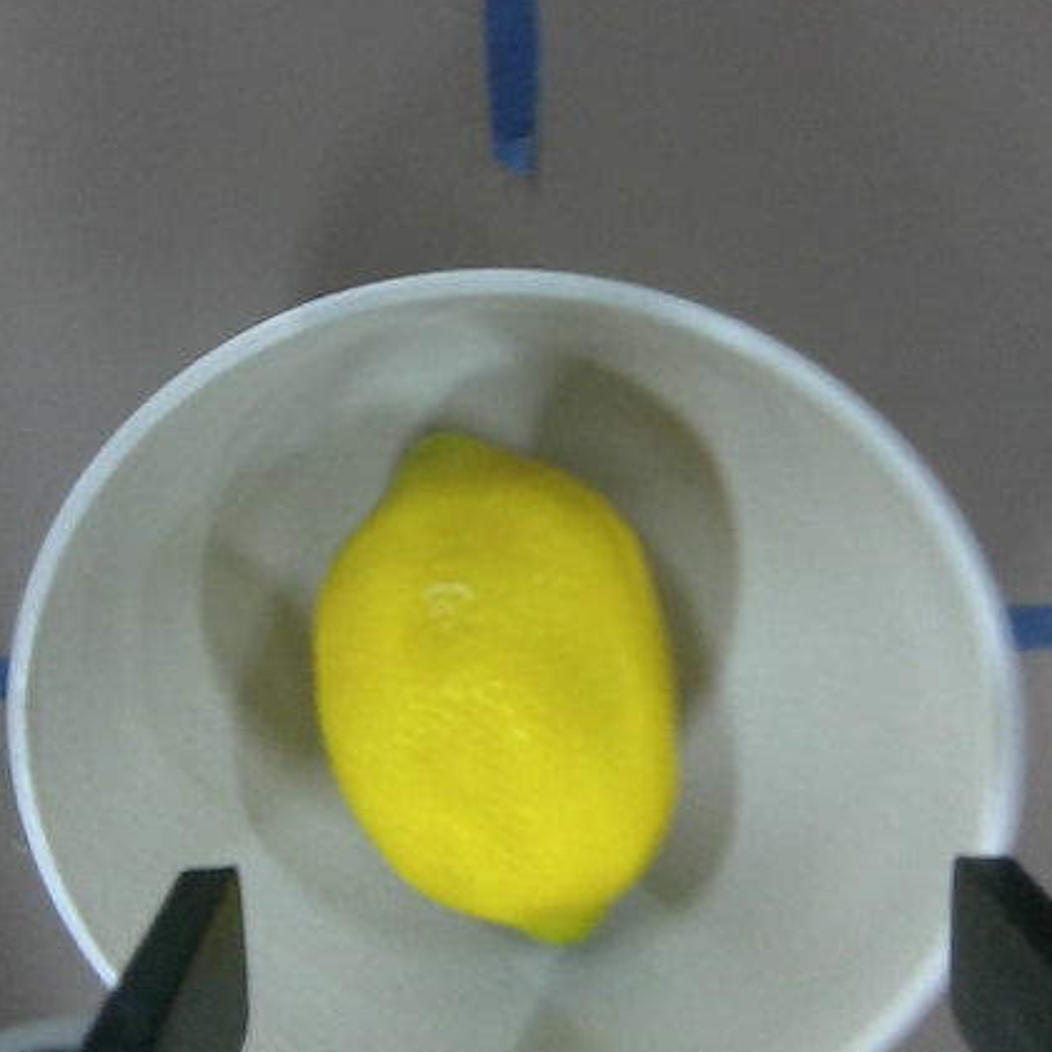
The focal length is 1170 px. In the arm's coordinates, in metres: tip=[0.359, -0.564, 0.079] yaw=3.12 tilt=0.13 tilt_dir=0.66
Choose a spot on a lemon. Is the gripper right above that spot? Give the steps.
Lemon: pixel (499, 680)
Going straight down, the gripper lands at: (593, 799)
Offset right in the picture: about -0.014 m
Offset up in the picture: about 0.020 m
Picture right, in the arm's axes = (cos(yaw), sin(yaw)) = (cos(3.12), sin(3.12)) = (-1.000, 0.022)
Picture up, in the arm's axes = (-sin(yaw), cos(yaw)) = (-0.022, -1.000)
Move = offset right * picture right + offset up * picture up = -0.014 * (-1.000, 0.022) + 0.020 * (-0.022, -1.000) = (0.014, -0.020) m
Target = tip + move = (0.359, -0.564) + (0.014, -0.020) = (0.373, -0.584) m
Distance to move = sqrt(0.014^2 + (-0.020)^2) = 0.024 m
Lined up (within 0.02 m)? 0.024 >= 0.02, so no
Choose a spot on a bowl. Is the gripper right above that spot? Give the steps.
Bowl: pixel (837, 622)
Going straight down, the gripper lands at: (593, 799)
Offset right in the picture: about 0.043 m
Offset up in the picture: about 0.018 m
Picture right, in the arm's axes = (cos(yaw), sin(yaw)) = (cos(3.12), sin(3.12)) = (-1.000, 0.022)
Picture up, in the arm's axes = (-sin(yaw), cos(yaw)) = (-0.022, -1.000)
Move = offset right * picture right + offset up * picture up = 0.043 * (-1.000, 0.022) + 0.018 * (-0.022, -1.000) = (-0.043, -0.017) m
Target = tip + move = (0.359, -0.564) + (-0.043, -0.017) = (0.316, -0.581) m
Distance to move = sqrt((-0.043)^2 + (-0.017)^2) = 0.046 m
Lined up (within 0.02 m)? 0.046 >= 0.02, so no
